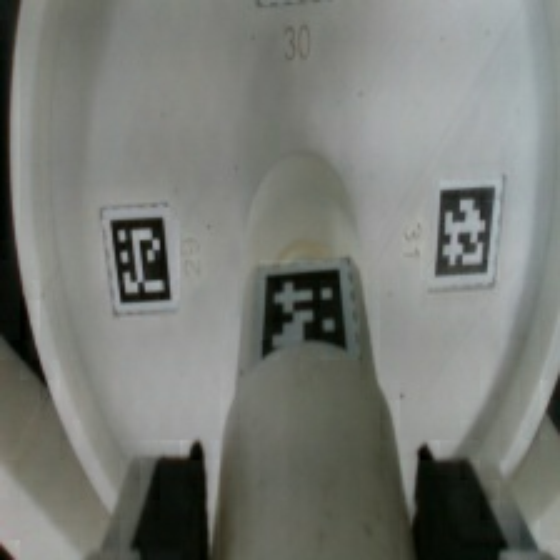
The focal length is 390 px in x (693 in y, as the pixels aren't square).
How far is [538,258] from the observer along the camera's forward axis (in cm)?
15.1

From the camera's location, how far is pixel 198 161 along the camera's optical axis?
0.479 feet

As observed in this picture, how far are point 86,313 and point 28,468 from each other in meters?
0.040

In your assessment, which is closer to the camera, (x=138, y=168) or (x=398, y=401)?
(x=138, y=168)

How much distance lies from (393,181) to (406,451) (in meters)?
0.071

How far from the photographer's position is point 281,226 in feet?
0.437

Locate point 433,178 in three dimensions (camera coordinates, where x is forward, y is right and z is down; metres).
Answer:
(0.146, 0.055, -0.020)

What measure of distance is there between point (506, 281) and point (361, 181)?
0.062 m

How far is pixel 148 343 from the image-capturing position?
0.165m

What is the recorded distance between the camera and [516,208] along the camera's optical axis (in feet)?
0.484

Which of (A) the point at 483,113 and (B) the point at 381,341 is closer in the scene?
(A) the point at 483,113

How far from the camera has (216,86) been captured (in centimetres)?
13.9

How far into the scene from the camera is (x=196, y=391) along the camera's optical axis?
170 millimetres

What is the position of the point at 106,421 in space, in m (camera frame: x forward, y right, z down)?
(0.172, -0.077, 0.036)

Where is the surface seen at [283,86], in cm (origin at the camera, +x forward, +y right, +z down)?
(13.9, 0.0, -3.7)

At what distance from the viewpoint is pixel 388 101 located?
139mm

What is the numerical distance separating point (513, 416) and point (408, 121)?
0.081m

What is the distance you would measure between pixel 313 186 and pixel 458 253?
0.060m

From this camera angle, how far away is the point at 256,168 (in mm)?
146

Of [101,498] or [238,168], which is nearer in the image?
[238,168]

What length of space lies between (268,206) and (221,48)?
0.034 m
